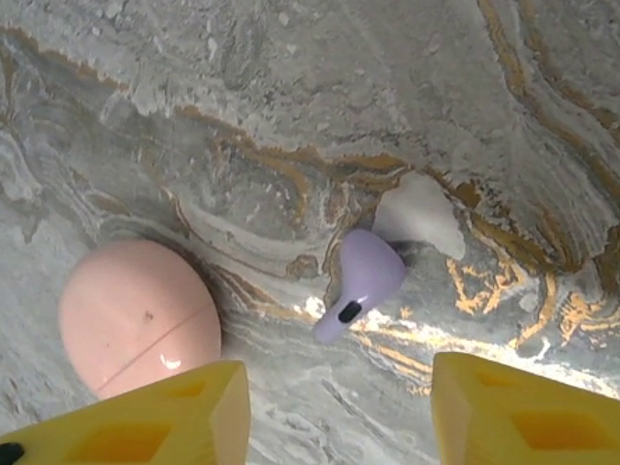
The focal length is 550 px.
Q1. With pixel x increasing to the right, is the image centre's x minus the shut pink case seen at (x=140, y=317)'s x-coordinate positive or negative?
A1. positive

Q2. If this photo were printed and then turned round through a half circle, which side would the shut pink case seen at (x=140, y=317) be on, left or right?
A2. right

